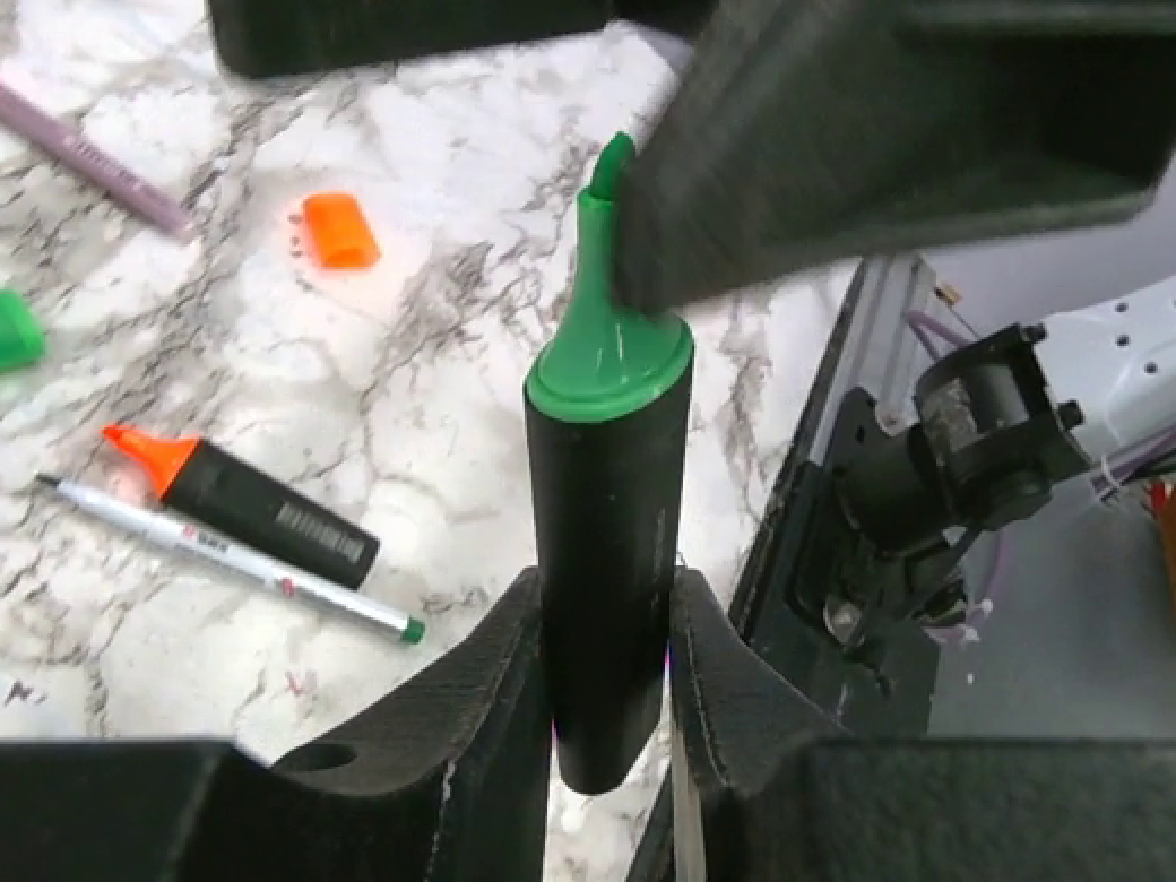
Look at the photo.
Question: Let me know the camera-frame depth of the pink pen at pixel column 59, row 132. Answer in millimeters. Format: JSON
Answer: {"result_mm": 333}

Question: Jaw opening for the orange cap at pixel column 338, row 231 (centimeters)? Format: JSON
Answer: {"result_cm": 2.8}

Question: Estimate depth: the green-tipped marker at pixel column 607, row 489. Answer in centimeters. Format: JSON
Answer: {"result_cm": 10.7}

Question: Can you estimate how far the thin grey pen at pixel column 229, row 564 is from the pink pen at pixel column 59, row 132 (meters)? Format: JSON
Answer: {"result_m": 0.182}

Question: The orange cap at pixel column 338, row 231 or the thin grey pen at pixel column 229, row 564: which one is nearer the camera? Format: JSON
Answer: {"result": "thin grey pen"}

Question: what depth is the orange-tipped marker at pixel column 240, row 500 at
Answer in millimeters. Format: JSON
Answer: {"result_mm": 307}

